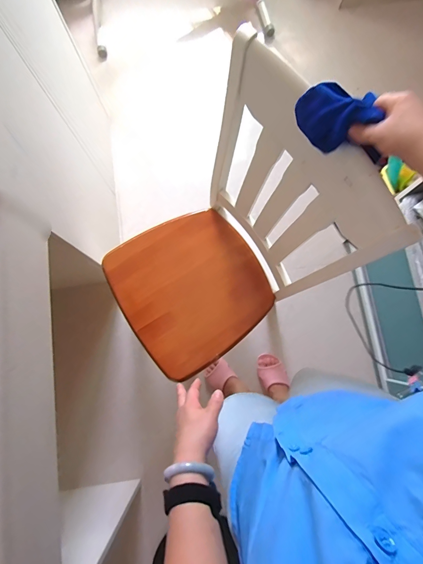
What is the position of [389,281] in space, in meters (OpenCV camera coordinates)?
(0.621, 0.000, 1.100)

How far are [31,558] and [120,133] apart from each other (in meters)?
1.41

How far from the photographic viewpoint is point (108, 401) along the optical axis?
1177 millimetres

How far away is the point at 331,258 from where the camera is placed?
1199 mm

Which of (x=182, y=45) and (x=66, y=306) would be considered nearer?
(x=66, y=306)

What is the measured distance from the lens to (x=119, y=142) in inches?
53.43

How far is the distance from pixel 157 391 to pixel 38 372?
70.0cm

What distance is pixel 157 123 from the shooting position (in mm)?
1389

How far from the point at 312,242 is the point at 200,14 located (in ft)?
3.85

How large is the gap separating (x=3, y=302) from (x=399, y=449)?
598 millimetres

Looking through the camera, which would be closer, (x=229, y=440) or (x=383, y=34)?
(x=229, y=440)

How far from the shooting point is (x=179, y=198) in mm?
1338

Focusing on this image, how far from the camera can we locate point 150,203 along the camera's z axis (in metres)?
1.32

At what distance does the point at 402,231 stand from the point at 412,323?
0.80 meters

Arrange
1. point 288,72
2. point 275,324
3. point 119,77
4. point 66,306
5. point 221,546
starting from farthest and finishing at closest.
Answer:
point 119,77 → point 275,324 → point 66,306 → point 288,72 → point 221,546

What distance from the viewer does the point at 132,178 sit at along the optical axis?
4.376 feet

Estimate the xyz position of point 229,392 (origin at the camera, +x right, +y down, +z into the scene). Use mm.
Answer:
(63, 395, 1129)

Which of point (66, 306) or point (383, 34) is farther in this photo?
point (383, 34)

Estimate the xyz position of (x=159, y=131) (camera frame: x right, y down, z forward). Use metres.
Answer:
(-0.225, -0.655, 1.376)

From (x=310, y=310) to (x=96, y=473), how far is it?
955 millimetres

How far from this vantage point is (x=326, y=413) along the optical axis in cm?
37.3

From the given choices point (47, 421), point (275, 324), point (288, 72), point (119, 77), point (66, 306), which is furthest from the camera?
point (119, 77)

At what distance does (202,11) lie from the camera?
1.43 meters
